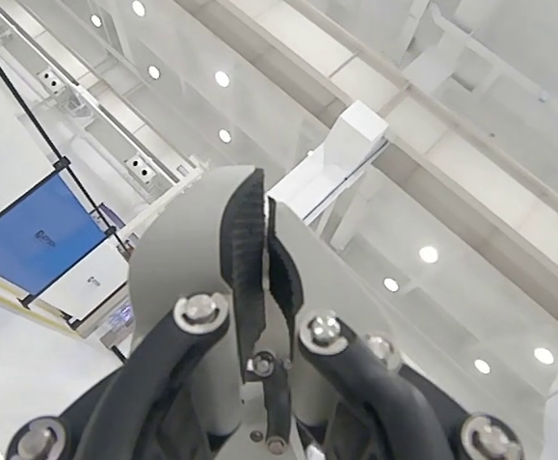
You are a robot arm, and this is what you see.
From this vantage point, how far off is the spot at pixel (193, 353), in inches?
It's roughly 3.7 in from the lens.
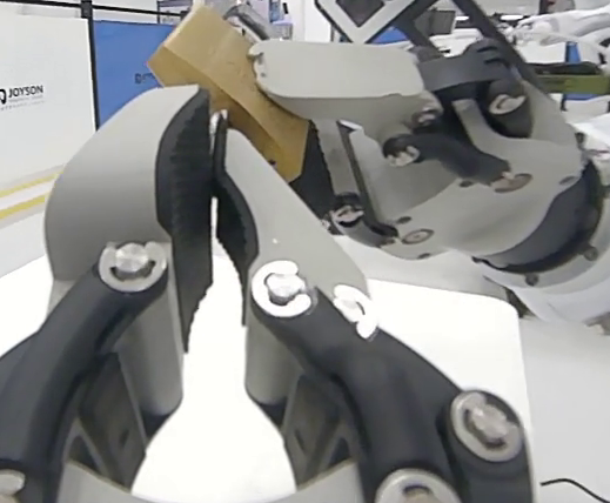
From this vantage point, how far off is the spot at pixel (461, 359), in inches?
It's roughly 22.9 in from the lens.
